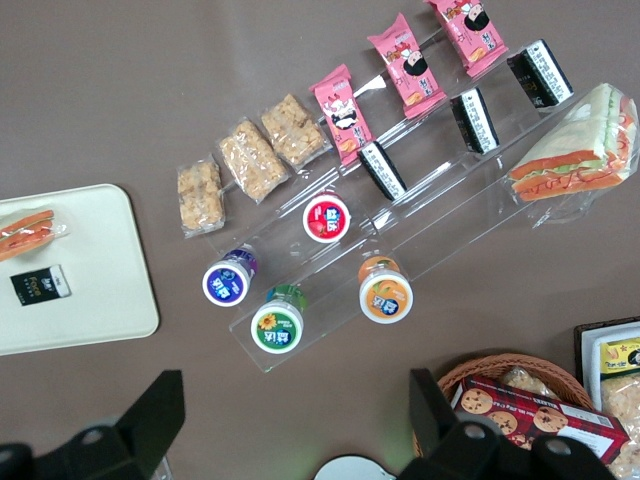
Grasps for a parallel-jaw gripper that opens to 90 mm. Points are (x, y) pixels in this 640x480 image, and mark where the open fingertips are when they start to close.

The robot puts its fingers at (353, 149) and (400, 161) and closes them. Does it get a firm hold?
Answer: Yes

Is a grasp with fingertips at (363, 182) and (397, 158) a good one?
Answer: Yes

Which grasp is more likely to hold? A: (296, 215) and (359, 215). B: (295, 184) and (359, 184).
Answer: A

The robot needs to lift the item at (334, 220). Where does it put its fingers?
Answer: [[298, 208], [357, 222]]

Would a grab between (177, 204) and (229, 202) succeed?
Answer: Yes

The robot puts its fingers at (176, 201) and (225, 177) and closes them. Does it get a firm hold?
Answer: Yes

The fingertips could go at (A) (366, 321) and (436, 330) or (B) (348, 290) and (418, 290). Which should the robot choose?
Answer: B

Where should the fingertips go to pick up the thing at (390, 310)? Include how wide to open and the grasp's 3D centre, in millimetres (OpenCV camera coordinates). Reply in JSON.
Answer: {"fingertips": [[350, 299], [416, 278]], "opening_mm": 76, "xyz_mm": [65, 54, 428]}

